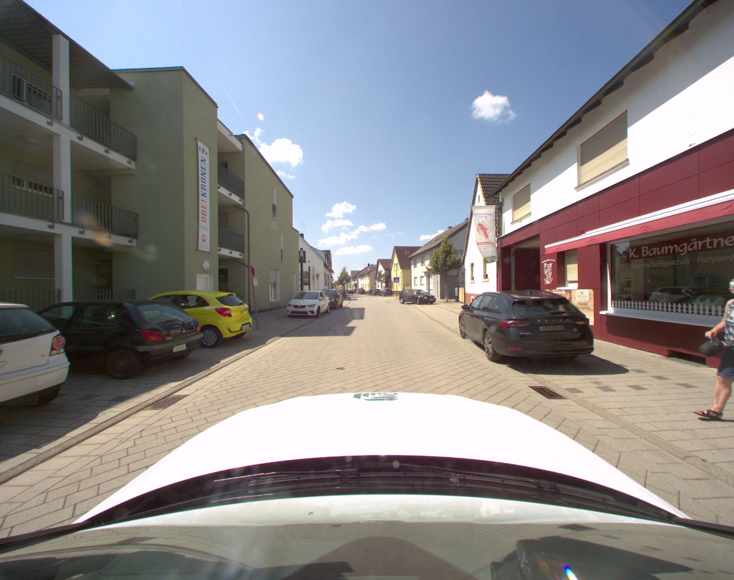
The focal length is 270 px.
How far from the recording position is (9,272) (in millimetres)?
9031

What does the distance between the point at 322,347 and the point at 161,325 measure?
3.46 m

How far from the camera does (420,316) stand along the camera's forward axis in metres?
15.6

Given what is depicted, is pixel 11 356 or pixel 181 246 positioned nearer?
pixel 11 356

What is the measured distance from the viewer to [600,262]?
746 cm

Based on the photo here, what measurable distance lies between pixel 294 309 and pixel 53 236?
8.80m

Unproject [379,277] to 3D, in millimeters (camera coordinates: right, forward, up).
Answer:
(1679, 59929, 2213)

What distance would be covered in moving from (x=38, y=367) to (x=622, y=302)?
11041mm

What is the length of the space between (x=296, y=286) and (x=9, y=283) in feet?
53.1

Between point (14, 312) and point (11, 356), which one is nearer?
point (11, 356)

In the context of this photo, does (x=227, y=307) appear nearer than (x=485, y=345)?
No

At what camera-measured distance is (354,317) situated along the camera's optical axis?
14963 mm

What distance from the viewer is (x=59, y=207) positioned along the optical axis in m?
8.57

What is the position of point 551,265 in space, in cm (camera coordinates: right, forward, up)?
(637, 975, 81)

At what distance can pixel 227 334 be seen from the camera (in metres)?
7.49

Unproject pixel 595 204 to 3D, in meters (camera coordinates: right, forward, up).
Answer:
(6.16, 7.56, 2.28)

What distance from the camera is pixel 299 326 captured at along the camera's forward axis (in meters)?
11.5

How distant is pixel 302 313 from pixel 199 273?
5039 mm

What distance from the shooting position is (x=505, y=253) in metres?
14.2

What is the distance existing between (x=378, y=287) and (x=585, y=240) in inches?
2616

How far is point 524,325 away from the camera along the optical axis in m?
5.13

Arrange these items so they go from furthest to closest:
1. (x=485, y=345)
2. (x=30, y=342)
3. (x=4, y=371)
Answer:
(x=485, y=345), (x=30, y=342), (x=4, y=371)

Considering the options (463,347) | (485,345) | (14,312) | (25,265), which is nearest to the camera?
(14,312)
